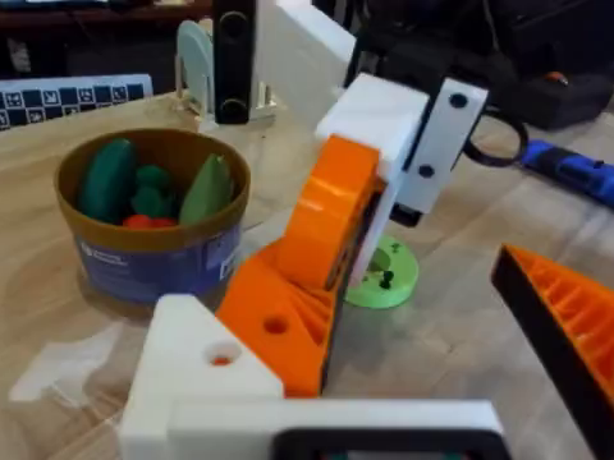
Operator: depth check: the spot at (81, 375) vs the spot at (305, 415), which is farther
Robot: It would be the spot at (81, 375).
Operator: What distance is the spot at (334, 175) from the camera at, in centimeters? No need to be exact.
Robot: Roughly 15 cm from the viewpoint.
Operator: The spot at (170, 148) closer than 58 cm to the lens?
Robot: Yes
Operator: What is the distance between the camera and the spot at (65, 185), in centimeters? No need to be exact.
Robot: The camera is 32 cm from the spot at (65, 185).
